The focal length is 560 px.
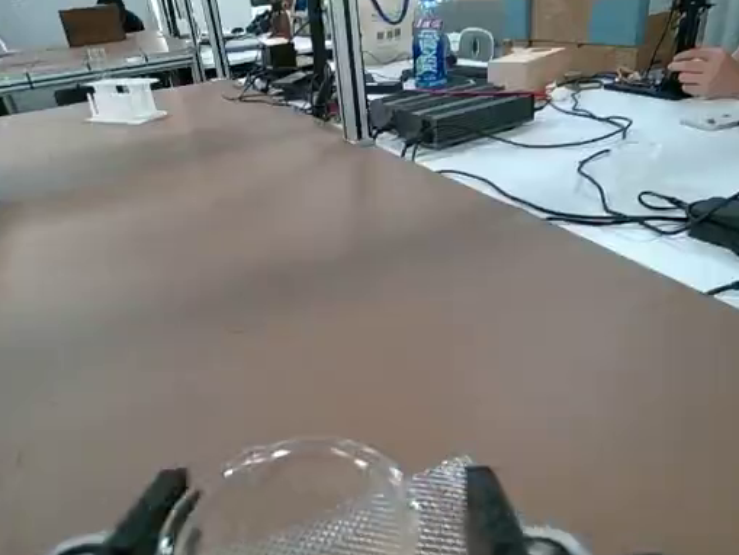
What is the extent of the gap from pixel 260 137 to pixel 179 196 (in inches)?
13.54

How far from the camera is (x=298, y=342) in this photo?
0.484 m

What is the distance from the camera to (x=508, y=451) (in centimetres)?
35.3

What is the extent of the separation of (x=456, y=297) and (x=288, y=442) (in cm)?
22.1

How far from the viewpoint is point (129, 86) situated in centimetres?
143.3

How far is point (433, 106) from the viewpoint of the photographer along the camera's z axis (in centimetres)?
103.2

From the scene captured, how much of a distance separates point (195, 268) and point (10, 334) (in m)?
0.192

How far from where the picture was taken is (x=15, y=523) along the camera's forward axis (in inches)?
13.31

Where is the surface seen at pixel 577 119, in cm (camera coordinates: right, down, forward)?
(39.0, -29.7, 105.9)

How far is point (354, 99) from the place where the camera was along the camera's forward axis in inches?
39.68

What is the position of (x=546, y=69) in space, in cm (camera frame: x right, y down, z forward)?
(38.8, -45.8, 123.6)

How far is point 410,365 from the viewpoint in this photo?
0.440 metres

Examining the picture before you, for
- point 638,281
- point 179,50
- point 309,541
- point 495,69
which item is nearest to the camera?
point 309,541

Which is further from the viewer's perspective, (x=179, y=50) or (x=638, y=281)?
(x=179, y=50)

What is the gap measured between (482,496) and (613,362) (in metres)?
0.335

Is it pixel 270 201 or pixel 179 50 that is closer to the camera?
pixel 270 201

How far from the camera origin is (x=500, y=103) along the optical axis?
1.009 metres

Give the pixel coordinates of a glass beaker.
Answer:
(295, 516)
